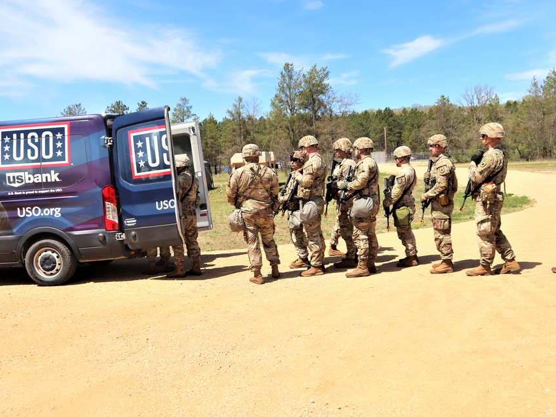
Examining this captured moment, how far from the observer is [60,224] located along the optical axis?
6.54 metres

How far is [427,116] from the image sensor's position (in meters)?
68.3

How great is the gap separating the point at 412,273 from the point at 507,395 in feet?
11.2

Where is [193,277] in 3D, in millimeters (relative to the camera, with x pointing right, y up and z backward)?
(-1336, -1098, -7189)

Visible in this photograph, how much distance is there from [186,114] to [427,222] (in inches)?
1544

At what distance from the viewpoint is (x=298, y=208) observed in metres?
7.36

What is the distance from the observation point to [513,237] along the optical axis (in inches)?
346

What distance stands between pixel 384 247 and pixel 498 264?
2860 millimetres

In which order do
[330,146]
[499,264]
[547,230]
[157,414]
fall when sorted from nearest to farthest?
[157,414] → [499,264] → [547,230] → [330,146]

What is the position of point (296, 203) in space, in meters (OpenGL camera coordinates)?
(0.31, 0.08, -7.33)

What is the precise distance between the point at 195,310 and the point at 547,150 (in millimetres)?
55030

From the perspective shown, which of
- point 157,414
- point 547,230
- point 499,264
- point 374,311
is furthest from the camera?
point 547,230

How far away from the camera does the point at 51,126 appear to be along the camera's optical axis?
21.6ft

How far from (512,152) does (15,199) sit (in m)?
58.4

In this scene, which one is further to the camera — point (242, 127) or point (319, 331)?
point (242, 127)

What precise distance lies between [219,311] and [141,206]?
2.18m

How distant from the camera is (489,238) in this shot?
579 cm

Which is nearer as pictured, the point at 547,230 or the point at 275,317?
the point at 275,317

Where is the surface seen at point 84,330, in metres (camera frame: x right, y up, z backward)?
(-2.06, -1.29, -4.89)

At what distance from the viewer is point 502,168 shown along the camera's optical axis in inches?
227

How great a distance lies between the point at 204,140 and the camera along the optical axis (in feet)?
187

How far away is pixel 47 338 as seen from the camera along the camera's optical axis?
470cm
